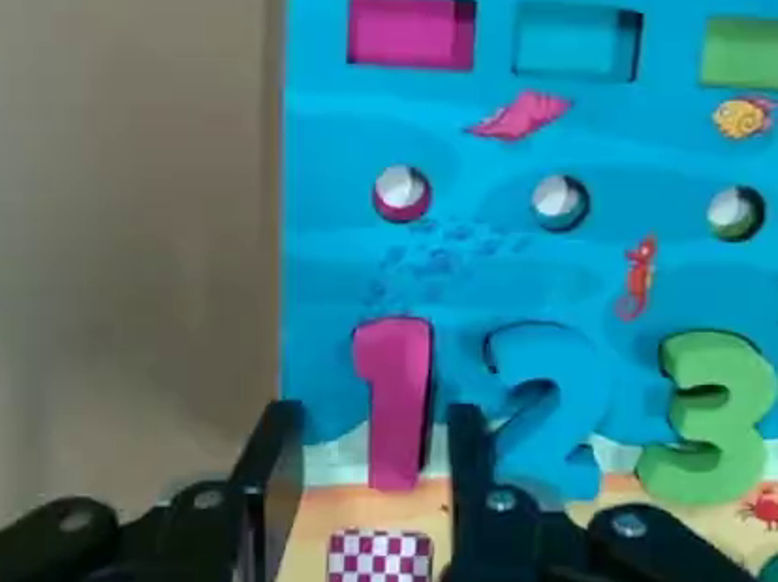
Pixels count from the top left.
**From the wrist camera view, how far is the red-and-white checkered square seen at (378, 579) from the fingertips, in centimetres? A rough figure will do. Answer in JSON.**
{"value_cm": 4}

